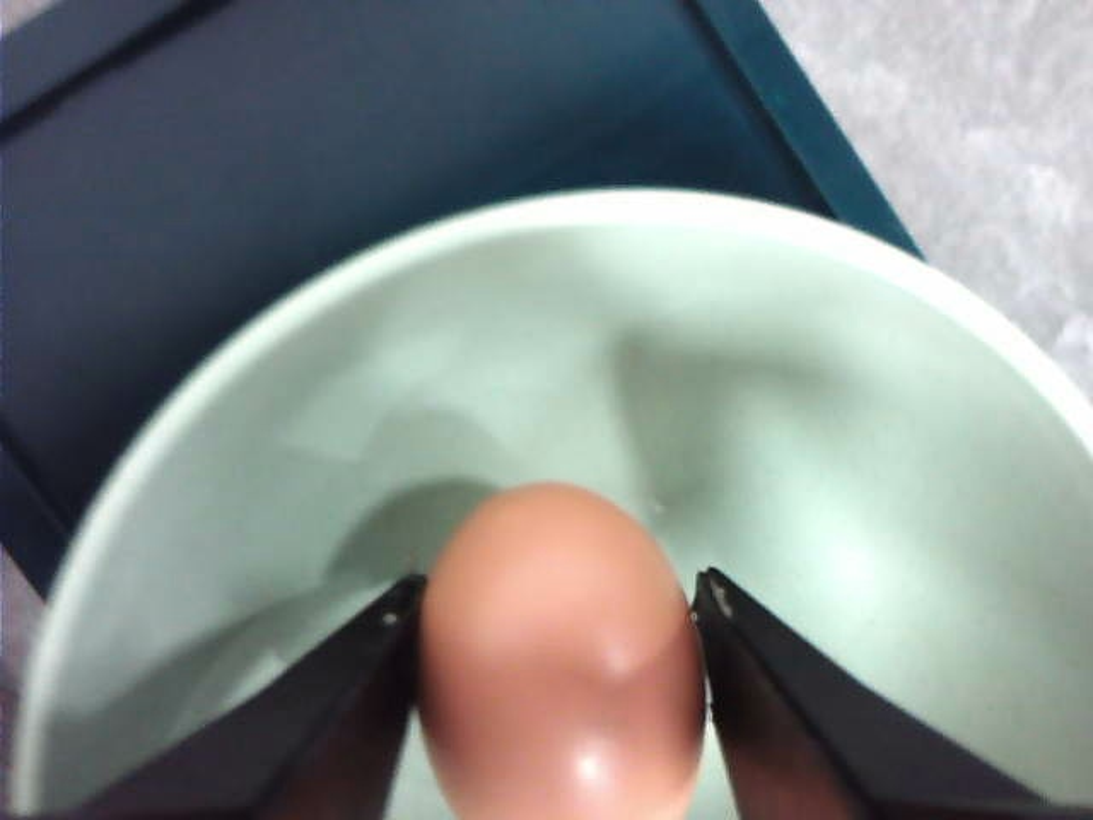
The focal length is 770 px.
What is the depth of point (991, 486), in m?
0.099
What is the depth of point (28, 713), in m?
0.085
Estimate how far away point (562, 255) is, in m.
0.092
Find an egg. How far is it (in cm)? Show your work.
Pixel: (564, 692)
Edge pixels: (420, 651), (699, 651)
Span in pixels = 699 - 420 = 279 px
Actual span ≈ 3.9 cm
Distance from the camera = focal length · actual span / span in pixels = 770 · 3.9 / 279 = 10.8 cm
